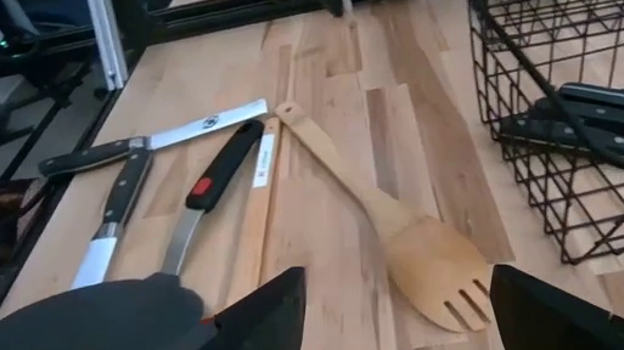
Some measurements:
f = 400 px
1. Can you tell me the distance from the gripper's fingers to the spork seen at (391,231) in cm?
18
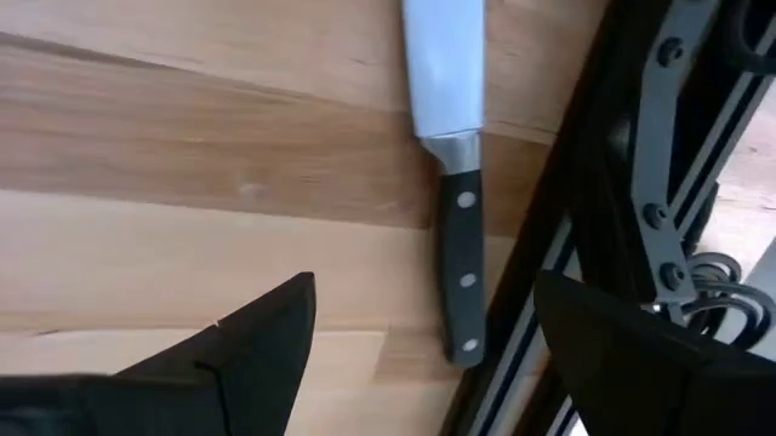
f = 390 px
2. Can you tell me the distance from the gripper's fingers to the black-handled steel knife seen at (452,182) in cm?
6
